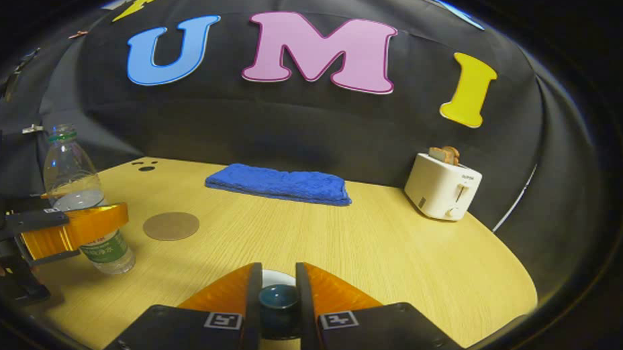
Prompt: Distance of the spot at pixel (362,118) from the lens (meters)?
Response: 0.580 m, roughly.

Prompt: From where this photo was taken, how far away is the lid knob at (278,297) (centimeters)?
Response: It's roughly 10.0 cm from the lens.

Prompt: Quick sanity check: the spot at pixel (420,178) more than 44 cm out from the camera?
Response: Yes.

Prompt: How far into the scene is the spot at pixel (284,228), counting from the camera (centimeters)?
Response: Around 37.6 cm.

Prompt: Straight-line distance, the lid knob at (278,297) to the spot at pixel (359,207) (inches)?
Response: That's roughly 17.1 in.

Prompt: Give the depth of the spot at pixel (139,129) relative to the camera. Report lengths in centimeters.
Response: The spot at pixel (139,129) sits about 58.1 cm away.

